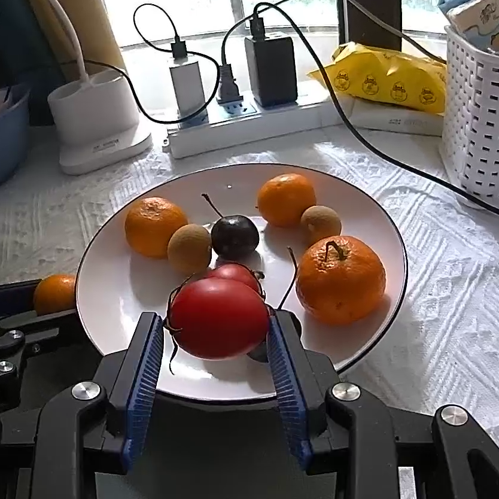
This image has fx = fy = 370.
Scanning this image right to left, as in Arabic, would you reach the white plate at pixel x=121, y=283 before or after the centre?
after

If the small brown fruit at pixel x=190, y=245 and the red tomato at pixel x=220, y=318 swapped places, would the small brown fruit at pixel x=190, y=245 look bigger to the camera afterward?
yes

